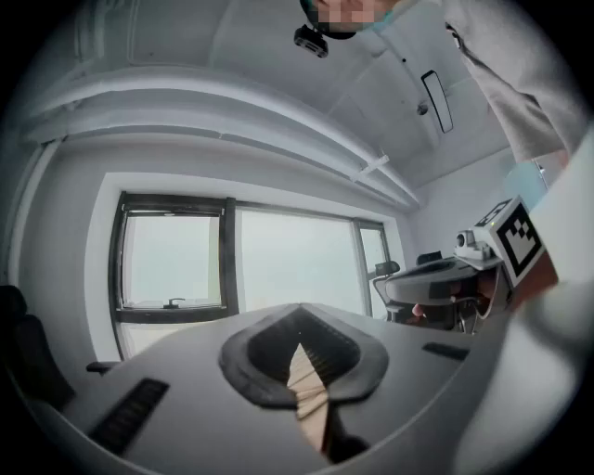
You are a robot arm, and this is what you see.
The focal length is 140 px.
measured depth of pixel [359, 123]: 1.342 m
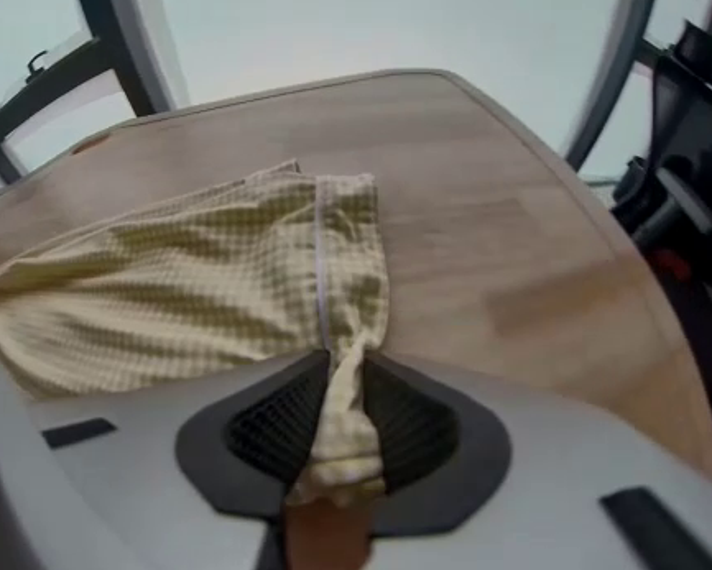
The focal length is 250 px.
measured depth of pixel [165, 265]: 0.134 m
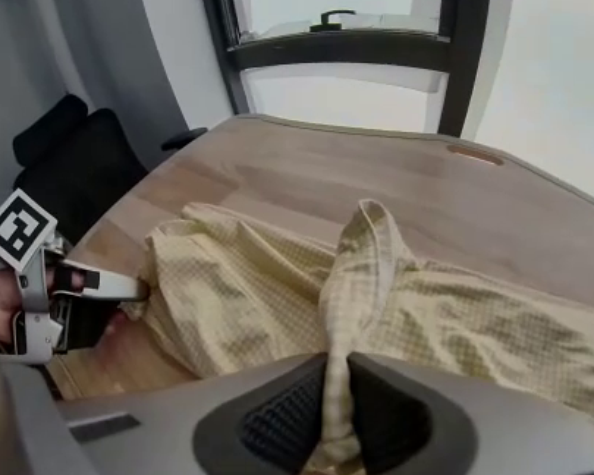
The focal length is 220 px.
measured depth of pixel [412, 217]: 0.263 m
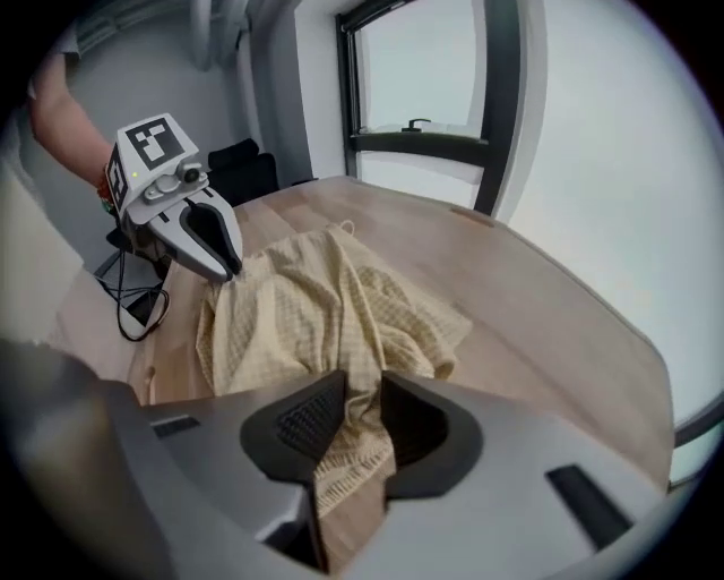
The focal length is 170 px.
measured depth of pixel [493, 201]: 0.494 m
